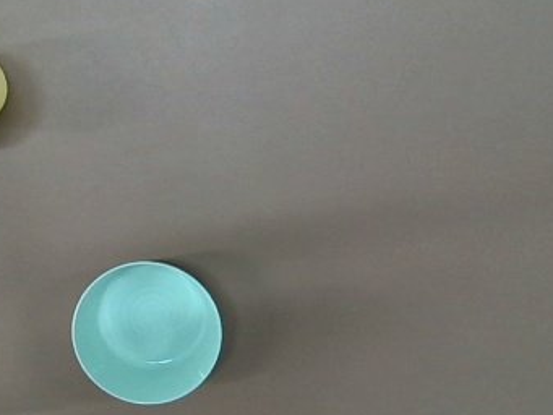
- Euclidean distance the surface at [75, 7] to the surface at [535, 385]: 511 millimetres
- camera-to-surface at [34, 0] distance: 476 millimetres
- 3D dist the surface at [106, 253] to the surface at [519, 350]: 373 millimetres
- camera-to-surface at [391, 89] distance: 516 millimetres
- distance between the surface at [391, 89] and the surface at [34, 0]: 290 millimetres
